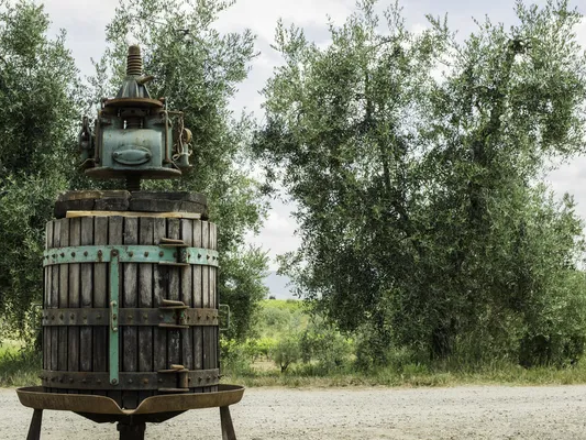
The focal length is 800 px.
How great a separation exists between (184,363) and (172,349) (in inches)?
7.2

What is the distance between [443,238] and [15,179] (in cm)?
1038

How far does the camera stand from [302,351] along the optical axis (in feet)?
69.7

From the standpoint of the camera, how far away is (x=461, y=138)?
1875 centimetres

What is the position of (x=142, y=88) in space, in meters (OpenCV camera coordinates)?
(-1.56, -1.36, 8.21)

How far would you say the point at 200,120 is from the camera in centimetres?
1891

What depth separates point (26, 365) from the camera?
18.6 m

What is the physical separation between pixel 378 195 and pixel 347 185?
2.49 feet

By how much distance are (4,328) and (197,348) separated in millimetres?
13495

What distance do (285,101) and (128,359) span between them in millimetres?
13032

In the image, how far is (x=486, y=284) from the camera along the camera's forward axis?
18997 mm

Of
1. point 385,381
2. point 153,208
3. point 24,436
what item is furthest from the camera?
point 385,381

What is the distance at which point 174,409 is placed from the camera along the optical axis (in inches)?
279

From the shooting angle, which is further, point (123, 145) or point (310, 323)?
point (310, 323)

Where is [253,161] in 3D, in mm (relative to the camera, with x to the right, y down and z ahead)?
(-1013, -1505, 20344)

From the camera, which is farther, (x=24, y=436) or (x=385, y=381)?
(x=385, y=381)

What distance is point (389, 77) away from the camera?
19.1 m

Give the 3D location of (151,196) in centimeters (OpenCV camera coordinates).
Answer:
(-135, -22, 757)

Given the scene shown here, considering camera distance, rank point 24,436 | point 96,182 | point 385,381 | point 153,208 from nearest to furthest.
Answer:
point 153,208, point 24,436, point 385,381, point 96,182

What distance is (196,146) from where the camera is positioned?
1919 cm

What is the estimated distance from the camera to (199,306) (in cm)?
737

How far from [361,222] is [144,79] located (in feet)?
35.7

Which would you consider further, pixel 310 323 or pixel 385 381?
pixel 310 323
